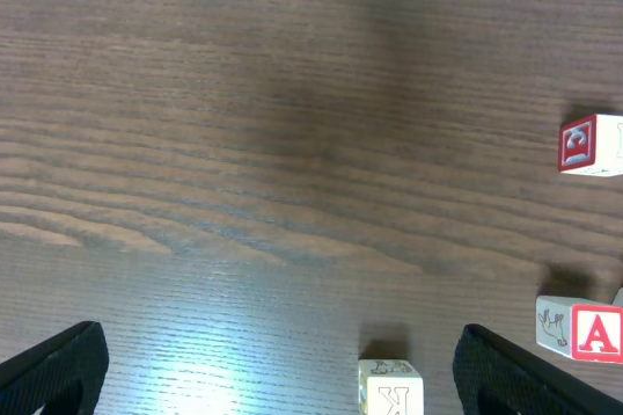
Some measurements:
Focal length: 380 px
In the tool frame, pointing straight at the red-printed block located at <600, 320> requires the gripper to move down.
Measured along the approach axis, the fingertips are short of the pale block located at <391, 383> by 3 in.
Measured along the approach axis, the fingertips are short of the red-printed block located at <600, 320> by 3 in.
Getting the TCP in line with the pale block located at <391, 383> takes 2 in right and 4 in down.
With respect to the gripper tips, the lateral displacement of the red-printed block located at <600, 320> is 7 in right.
